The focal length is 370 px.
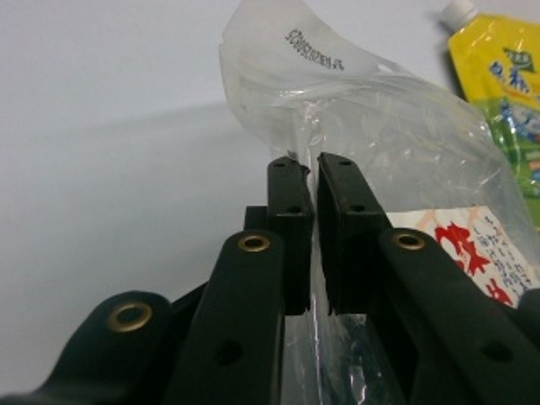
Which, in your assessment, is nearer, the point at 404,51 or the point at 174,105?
the point at 174,105

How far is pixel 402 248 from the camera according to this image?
0.074 metres

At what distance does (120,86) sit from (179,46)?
0.044 meters

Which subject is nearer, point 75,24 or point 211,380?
point 211,380

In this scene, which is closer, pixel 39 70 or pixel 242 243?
pixel 242 243

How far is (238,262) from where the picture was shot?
71 millimetres

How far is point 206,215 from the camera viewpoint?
16.5 centimetres

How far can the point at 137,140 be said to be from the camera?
0.172 meters

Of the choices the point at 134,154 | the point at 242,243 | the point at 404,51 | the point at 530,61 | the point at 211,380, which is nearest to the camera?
the point at 211,380

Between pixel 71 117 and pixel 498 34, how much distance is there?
0.318 m

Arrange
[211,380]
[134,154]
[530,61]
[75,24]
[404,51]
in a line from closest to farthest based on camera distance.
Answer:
[211,380] < [134,154] < [75,24] < [404,51] < [530,61]

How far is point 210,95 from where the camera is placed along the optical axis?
0.195m

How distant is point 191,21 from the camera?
215 millimetres

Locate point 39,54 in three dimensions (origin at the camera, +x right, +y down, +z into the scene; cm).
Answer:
(-11.0, -7.1, 17.7)

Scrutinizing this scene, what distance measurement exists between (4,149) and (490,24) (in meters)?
0.341

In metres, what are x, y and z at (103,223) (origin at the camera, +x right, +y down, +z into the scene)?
(-0.067, 0.009, 0.151)

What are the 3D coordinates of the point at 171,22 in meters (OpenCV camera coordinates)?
(-0.056, -0.103, 0.210)

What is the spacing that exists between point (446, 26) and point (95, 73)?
0.891ft

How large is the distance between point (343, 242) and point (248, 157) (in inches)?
4.30

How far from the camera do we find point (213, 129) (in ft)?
0.611

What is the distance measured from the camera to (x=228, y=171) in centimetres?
17.8

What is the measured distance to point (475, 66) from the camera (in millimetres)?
256
